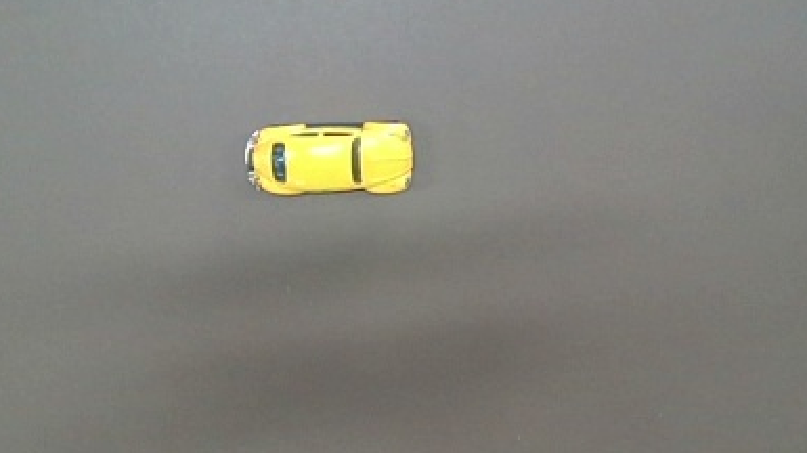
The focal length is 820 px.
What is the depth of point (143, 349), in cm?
57.4
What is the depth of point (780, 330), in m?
0.591
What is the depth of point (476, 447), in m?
0.597
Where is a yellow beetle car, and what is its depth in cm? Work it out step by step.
Pixel: (307, 158)
Endpoints: (246, 158), (413, 158)
Apparent size = 413 - 246 = 167 px
Physical size ≈ 11.0 cm
Distance = focal length * physical size / apparent size = 820 * 11.0 / 167 = 54.0 cm
